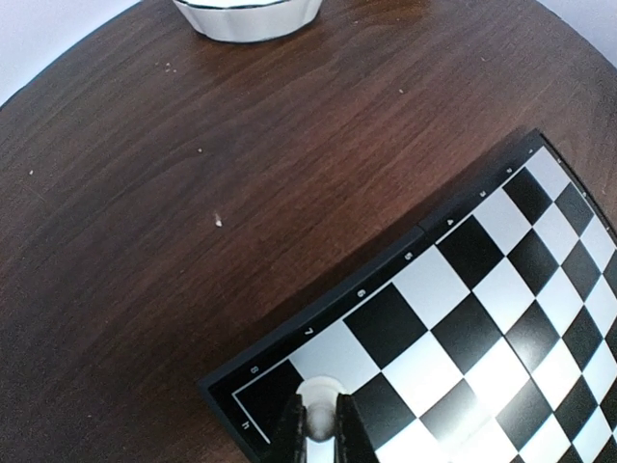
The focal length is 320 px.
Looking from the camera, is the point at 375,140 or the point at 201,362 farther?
the point at 375,140

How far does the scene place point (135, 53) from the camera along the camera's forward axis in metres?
0.227

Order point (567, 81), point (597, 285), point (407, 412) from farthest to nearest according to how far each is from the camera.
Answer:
point (567, 81) → point (597, 285) → point (407, 412)

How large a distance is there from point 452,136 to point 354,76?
0.085 meters

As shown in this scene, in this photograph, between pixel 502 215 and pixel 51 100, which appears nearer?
pixel 502 215

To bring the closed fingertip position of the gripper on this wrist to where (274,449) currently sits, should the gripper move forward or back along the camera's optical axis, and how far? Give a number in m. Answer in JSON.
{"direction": "back", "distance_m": 0.029}

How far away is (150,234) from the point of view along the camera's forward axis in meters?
0.177

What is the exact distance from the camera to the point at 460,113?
0.215m

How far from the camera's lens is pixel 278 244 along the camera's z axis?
0.179m

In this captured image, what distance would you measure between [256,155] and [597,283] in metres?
0.243

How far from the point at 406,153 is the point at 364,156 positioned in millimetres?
28

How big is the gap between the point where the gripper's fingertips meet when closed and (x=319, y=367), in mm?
52

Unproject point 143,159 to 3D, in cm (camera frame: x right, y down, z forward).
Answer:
(-11.8, -5.5, 19.3)

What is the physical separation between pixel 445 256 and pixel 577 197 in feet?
0.415

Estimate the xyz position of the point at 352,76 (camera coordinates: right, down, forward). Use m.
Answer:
(0.026, -0.122, 0.220)

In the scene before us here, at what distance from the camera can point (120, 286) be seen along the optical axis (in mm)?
167

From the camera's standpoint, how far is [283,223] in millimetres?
183

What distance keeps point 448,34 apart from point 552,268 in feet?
0.752

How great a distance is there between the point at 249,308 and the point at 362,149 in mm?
118

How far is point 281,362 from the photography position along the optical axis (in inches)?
5.69

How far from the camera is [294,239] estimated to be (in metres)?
0.180

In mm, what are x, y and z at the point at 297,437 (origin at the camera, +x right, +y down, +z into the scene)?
(-5, 47, 69)

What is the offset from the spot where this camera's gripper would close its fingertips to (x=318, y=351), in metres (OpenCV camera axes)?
(-0.001, -0.001, 0.054)

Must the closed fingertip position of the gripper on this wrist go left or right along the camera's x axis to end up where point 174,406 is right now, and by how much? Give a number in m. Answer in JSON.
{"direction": "left", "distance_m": 0.078}

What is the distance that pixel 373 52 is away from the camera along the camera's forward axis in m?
0.231

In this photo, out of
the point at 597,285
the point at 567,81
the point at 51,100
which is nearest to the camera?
the point at 597,285
